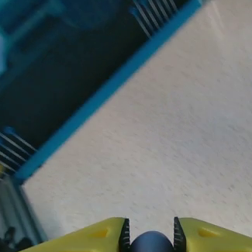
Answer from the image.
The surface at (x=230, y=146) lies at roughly 501 millimetres from the camera.
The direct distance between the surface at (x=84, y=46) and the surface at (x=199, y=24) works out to 295 millimetres.
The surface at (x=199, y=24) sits 749 millimetres from the camera.
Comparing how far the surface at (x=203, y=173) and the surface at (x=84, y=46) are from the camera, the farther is the surface at (x=84, y=46).
